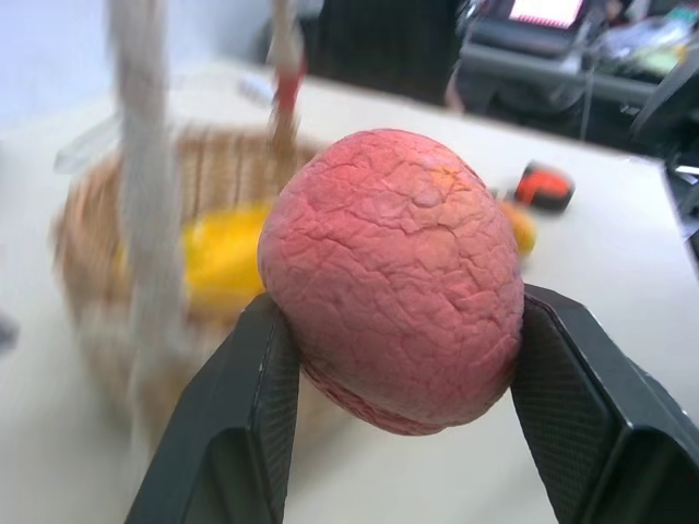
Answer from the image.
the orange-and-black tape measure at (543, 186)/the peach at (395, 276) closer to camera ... The peach
